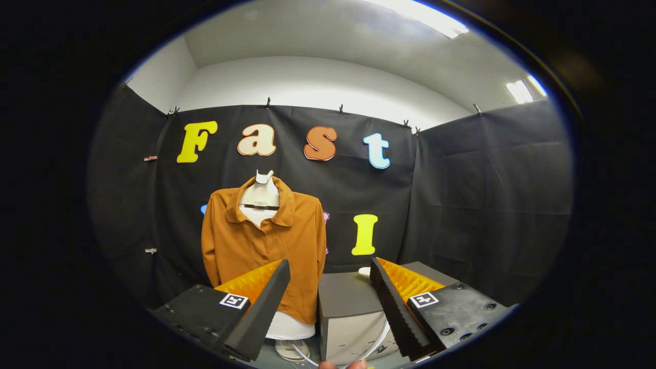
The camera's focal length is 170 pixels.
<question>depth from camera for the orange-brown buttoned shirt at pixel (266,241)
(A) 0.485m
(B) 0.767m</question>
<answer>A</answer>
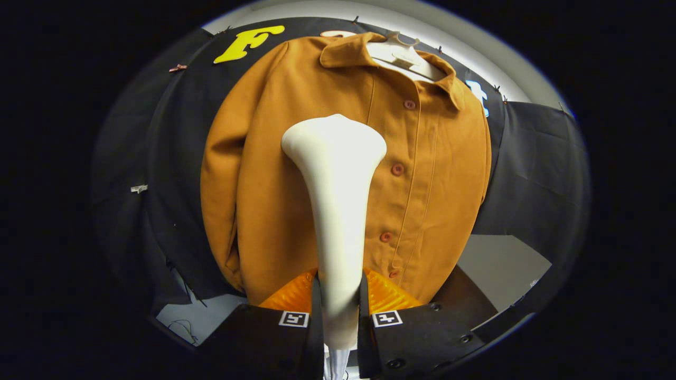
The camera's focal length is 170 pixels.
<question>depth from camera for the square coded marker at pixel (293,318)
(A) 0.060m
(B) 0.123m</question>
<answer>A</answer>
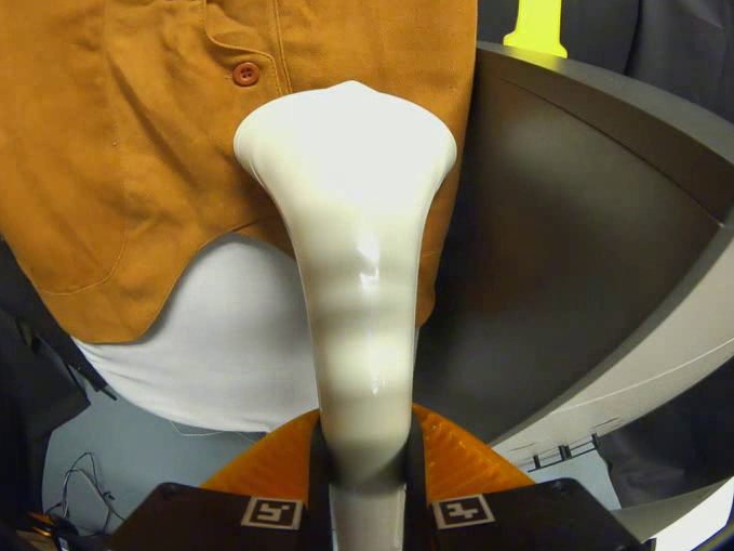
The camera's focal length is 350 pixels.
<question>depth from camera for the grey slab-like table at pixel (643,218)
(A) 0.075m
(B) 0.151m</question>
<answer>A</answer>
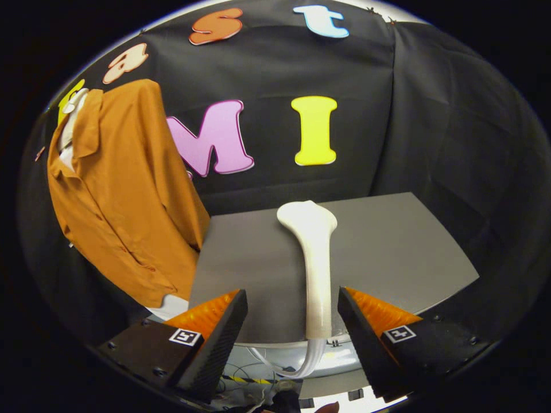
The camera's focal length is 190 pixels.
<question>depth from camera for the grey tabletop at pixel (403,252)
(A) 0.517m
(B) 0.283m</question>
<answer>B</answer>
